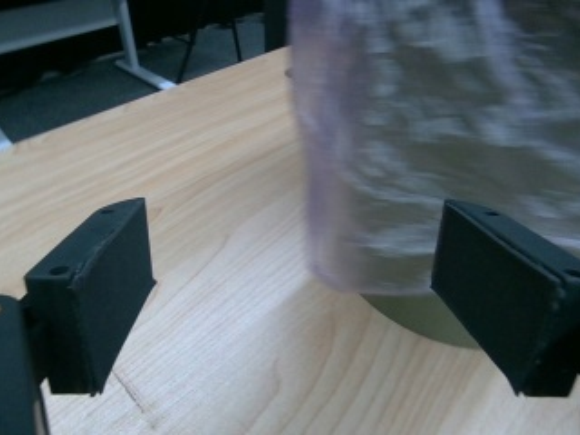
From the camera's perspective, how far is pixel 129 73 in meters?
1.95

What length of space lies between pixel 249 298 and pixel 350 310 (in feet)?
0.22

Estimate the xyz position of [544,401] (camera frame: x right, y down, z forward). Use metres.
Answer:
(0.138, 0.100, 0.223)

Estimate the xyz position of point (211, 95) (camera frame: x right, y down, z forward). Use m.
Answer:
(-0.097, -0.149, 0.472)

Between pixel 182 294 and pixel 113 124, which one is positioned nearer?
pixel 182 294

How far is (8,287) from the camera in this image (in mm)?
249

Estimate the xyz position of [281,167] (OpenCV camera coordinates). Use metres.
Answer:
(-0.008, -0.047, 0.369)

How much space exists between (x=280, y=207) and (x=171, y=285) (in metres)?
0.11

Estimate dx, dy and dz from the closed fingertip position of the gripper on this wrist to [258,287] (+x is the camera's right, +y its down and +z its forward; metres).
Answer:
(-0.023, 0.039, 0.151)

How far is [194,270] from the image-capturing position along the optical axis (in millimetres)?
271

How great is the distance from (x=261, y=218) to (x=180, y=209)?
0.221 ft

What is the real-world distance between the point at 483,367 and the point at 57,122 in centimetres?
180.3

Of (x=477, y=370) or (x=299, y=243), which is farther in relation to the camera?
(x=299, y=243)

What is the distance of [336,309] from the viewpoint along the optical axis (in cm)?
25.6

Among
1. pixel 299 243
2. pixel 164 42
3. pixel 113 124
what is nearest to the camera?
pixel 299 243

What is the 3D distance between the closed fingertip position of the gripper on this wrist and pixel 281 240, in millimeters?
185

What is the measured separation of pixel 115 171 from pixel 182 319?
176 mm

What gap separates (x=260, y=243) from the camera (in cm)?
29.5

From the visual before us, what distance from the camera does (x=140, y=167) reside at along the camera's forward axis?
13.96 inches

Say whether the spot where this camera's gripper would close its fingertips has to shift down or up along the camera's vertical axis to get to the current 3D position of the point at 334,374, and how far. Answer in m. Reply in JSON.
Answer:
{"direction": "down", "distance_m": 0.081}

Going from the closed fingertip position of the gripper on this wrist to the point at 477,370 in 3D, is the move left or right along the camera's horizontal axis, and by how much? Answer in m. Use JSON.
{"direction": "right", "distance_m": 0.106}

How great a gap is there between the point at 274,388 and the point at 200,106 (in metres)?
0.34

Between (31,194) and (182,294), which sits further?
(31,194)

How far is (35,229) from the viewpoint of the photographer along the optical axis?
28.9cm

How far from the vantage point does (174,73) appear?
6.485 feet

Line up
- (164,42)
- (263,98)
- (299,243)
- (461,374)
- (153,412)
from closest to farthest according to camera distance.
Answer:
(153,412), (461,374), (299,243), (263,98), (164,42)

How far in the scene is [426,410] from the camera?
0.21 meters
